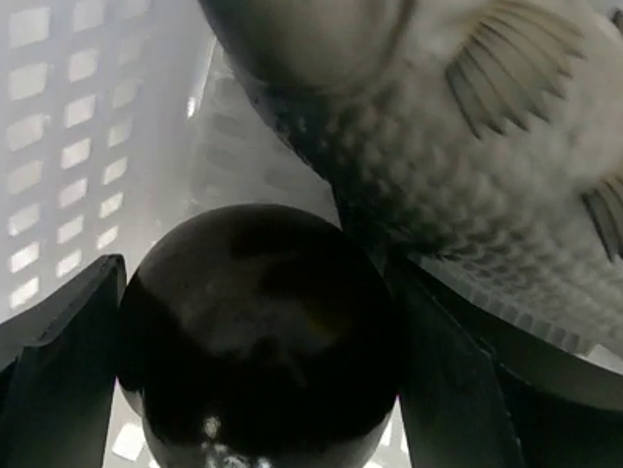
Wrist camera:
Input: In terms of depth, which comes first from the camera: pixel (x=252, y=246) or pixel (x=367, y=11)? Tell me briefly.
Output: Pixel (x=367, y=11) is closer.
Input: How much distance separates the camera from pixel (x=259, y=151)? Tell me briefly.
Output: I'd say 15.2 centimeters.
Input: Distance of pixel (x=190, y=332) from the lens? Tell me briefly.
Output: It's 11.5 centimeters away.
